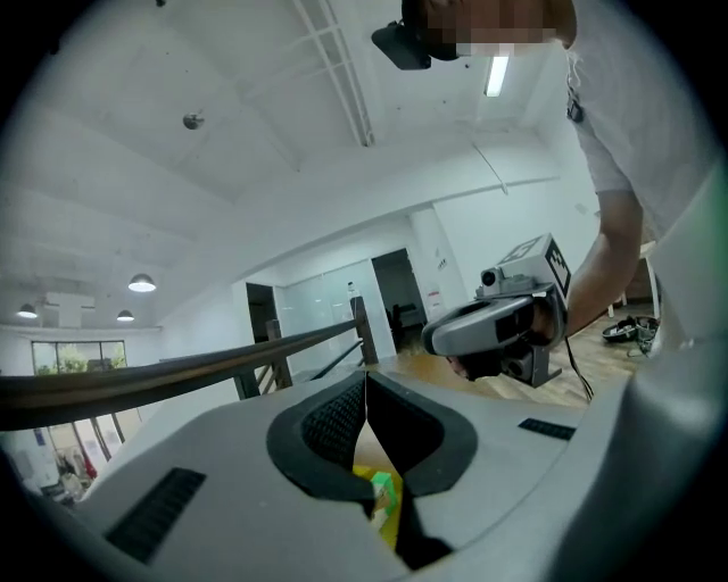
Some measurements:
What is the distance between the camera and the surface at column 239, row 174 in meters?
2.23 m
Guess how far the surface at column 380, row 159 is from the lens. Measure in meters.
2.25 m
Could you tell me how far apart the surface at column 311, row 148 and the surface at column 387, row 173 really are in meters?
1.37 m
